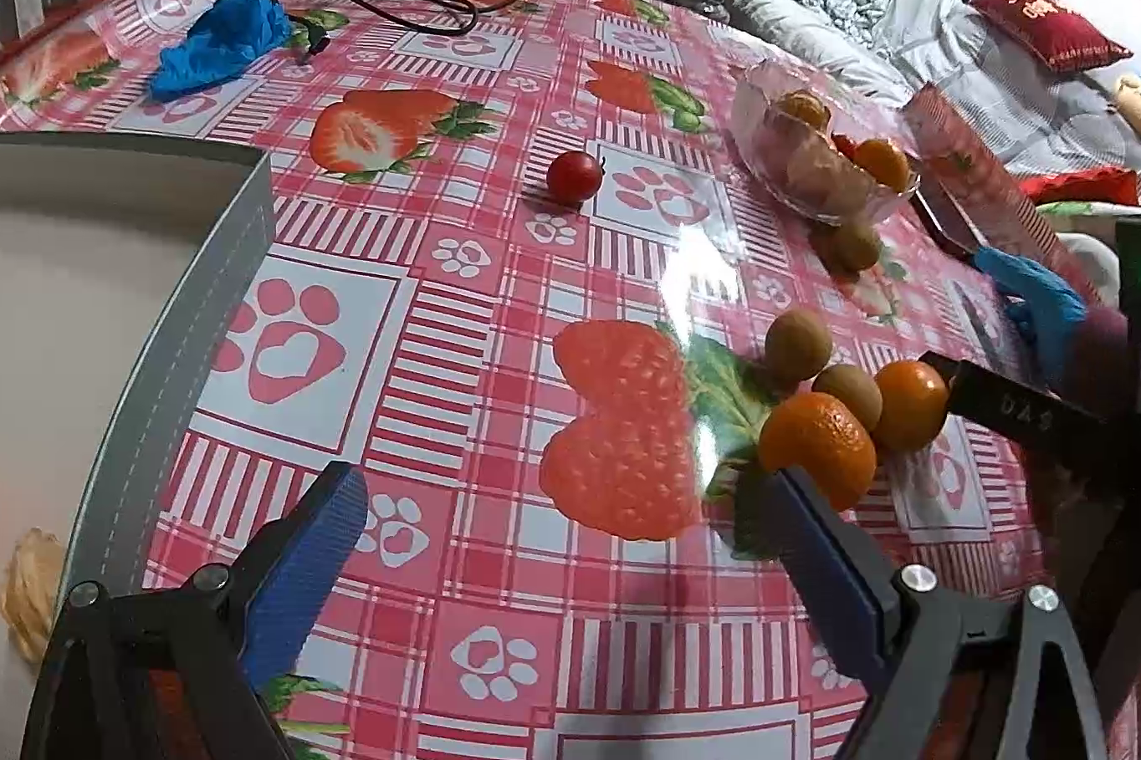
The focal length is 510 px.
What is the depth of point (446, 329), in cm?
15.0
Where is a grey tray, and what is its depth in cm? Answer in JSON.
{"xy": [185, 294], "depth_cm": 9.5}
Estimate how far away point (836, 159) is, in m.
0.222
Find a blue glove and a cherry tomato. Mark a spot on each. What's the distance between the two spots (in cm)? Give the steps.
Blue glove: pixel (222, 39), depth ≈ 21.7 cm
Cherry tomato: pixel (575, 175), depth ≈ 19.5 cm
Gap in the image plane ≈ 23.3 cm
Depth gap = 21.7 − 19.5 = 2.2 cm
Total distance = √(gap in the image plane² + depth gap²) = √(23.3² + 2.2²) = 23.4 cm
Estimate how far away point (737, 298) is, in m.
0.198
